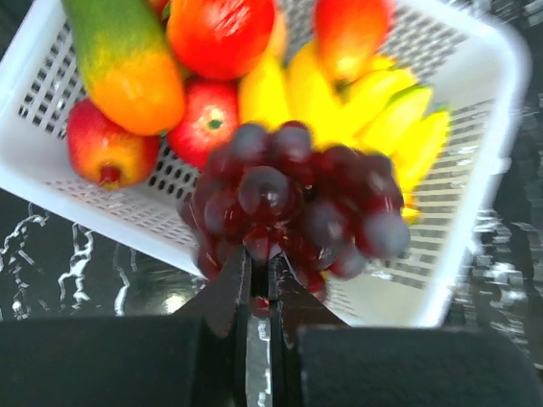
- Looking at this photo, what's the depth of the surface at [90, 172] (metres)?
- Approx. 0.285 m.
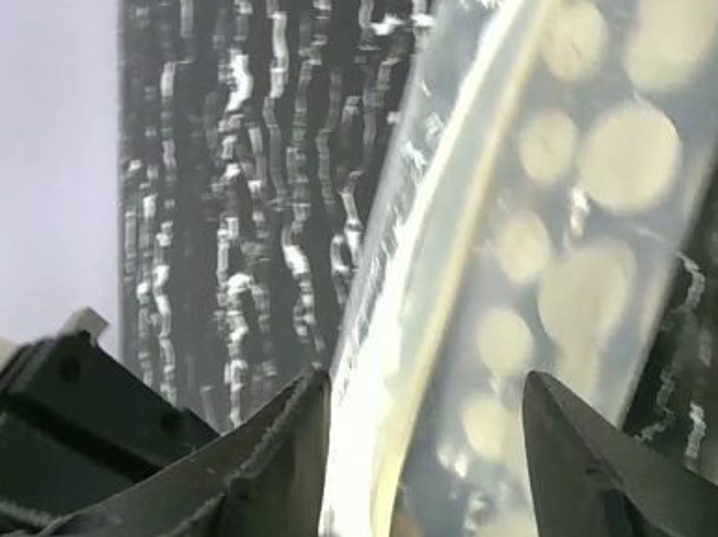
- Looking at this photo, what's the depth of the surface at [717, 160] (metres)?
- Approx. 0.235 m.
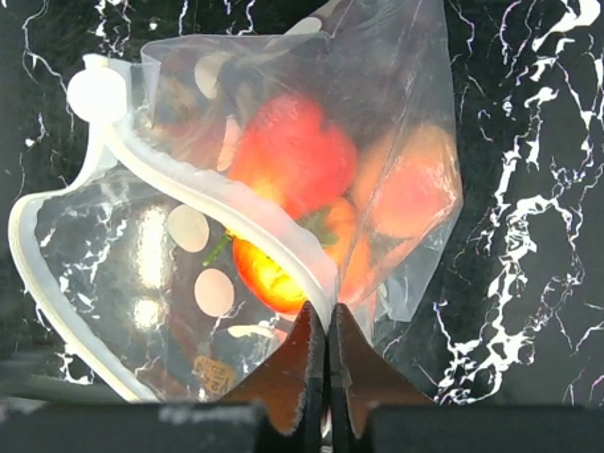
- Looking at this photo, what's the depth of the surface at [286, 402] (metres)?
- Approx. 0.079 m.
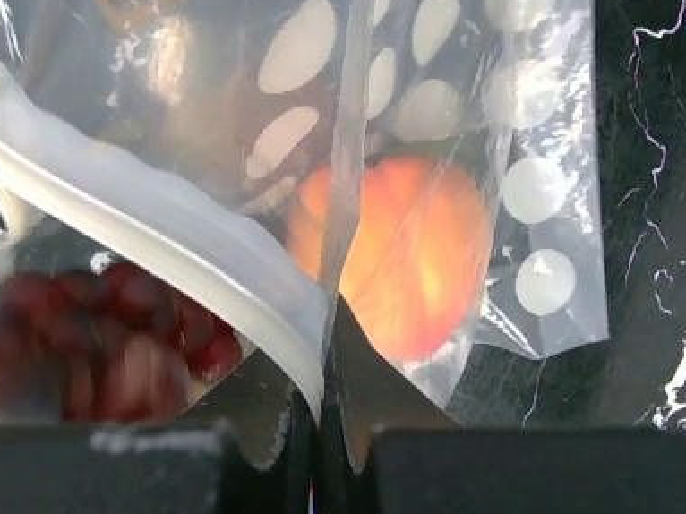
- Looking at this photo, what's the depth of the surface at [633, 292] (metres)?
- Approx. 0.331 m.
